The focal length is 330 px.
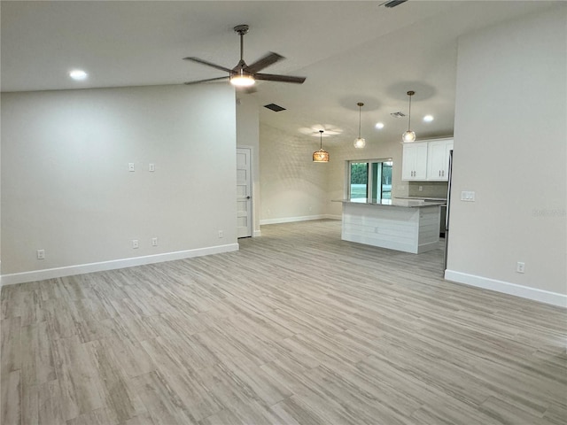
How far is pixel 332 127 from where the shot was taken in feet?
29.9

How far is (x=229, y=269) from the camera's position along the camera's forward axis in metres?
4.91

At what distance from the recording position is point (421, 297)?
3713 mm

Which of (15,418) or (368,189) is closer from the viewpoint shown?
(15,418)

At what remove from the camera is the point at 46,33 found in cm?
250

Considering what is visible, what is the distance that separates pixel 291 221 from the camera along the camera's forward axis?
10477 mm

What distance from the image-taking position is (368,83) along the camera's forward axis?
19.2 feet

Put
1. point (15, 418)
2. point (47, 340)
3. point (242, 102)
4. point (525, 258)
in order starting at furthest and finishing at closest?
point (242, 102) → point (525, 258) → point (47, 340) → point (15, 418)

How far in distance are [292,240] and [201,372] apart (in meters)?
5.15

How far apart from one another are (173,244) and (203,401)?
381cm

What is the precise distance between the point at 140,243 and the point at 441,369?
176 inches

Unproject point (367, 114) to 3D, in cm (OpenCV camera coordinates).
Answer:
(196, -229, 766)

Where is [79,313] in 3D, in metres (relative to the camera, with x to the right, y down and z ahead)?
(-2.05, 1.02, 3.29)

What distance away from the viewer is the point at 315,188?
11.2 meters

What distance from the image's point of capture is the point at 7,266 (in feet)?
13.8

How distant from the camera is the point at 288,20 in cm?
300

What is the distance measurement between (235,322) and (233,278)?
1.43m

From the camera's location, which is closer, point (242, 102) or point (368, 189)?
point (242, 102)

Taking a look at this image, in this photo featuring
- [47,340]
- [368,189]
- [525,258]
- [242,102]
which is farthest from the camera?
[368,189]

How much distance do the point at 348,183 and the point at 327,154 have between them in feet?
5.51

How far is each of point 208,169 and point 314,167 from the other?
5.85 metres

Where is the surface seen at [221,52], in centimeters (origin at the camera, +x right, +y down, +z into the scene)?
(-70, -179, 366)

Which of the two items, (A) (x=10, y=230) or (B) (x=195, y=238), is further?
(B) (x=195, y=238)
